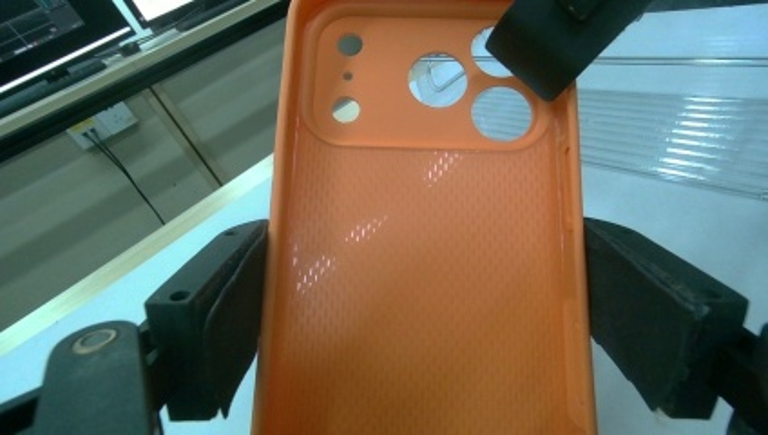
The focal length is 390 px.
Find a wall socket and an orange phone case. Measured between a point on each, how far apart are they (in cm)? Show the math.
Wall socket: pixel (111, 122), depth ~ 118.6 cm
Orange phone case: pixel (424, 328), depth ~ 8.8 cm
Offset in the image plane ~ 89.7 cm
Depth offset = 118.6 - 8.8 = 109.8 cm
Distance = sqrt(offset in the image plane**2 + depth offset**2) = sqrt(89.7**2 + 109.8**2) = 141.8 cm
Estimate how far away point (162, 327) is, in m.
0.061
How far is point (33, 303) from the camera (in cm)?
120.9
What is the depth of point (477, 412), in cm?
8.4
